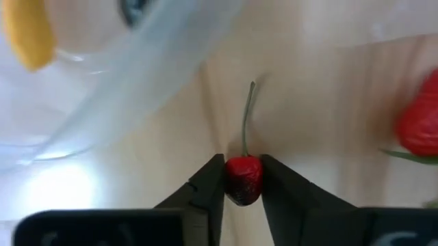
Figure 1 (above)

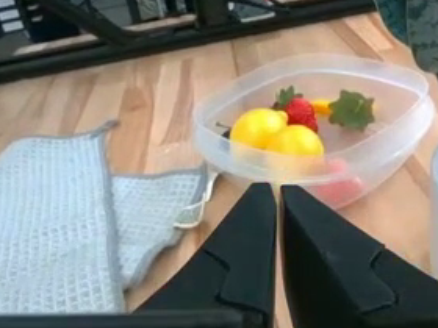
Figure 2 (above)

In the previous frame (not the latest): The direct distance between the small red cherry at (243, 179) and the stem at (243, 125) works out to twenty-six millimetres.
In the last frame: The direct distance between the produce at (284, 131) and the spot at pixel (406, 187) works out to ninety-six millimetres.
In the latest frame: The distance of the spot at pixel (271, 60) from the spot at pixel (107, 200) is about three hundred four millimetres.
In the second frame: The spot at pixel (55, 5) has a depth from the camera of seven hundred forty-one millimetres.
